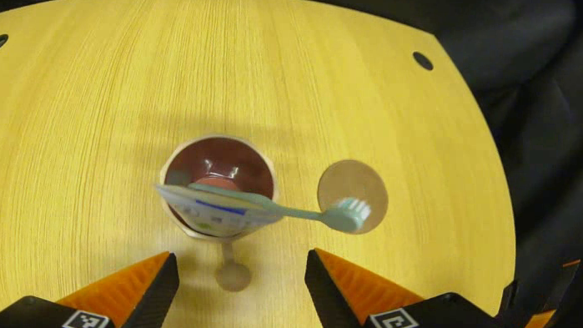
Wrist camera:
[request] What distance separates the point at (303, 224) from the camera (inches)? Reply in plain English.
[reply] The depth of the point at (303, 224) is 10.3 inches.
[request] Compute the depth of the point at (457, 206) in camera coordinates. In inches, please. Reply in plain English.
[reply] As far as I can tell, the point at (457, 206) is 13.4 inches from the camera.
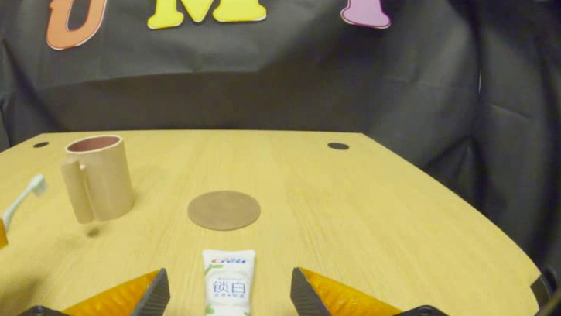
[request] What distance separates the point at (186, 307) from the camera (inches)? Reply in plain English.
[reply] The depth of the point at (186, 307) is 5.7 inches.
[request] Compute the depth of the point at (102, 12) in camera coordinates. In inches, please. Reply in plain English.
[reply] As far as I can tell, the point at (102, 12) is 19.8 inches from the camera.
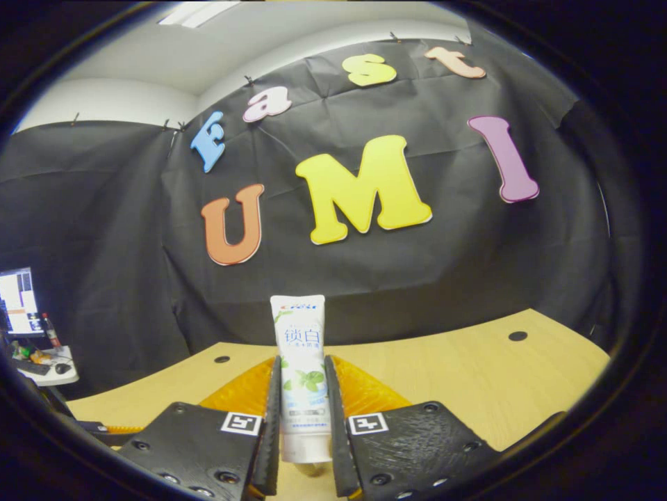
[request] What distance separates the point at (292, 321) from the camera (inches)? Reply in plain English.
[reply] The depth of the point at (292, 321) is 5.5 inches.
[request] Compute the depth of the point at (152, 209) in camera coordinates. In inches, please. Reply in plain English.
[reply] As far as I can tell, the point at (152, 209) is 33.6 inches from the camera.
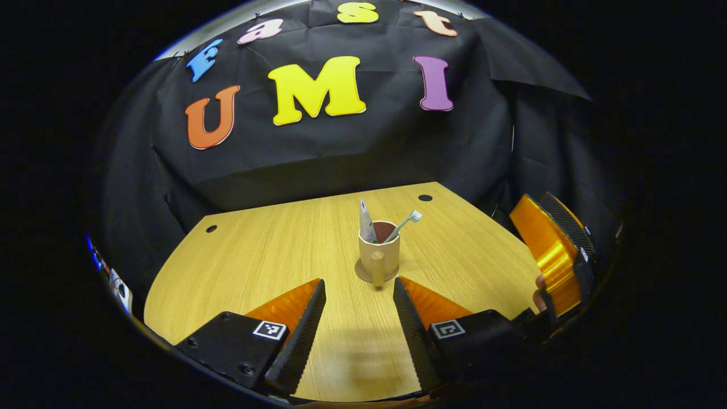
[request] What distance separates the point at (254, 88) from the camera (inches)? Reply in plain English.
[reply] The depth of the point at (254, 88) is 13.3 inches.
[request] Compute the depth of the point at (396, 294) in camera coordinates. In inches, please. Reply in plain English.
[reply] As far as I can tell, the point at (396, 294) is 5.0 inches from the camera.
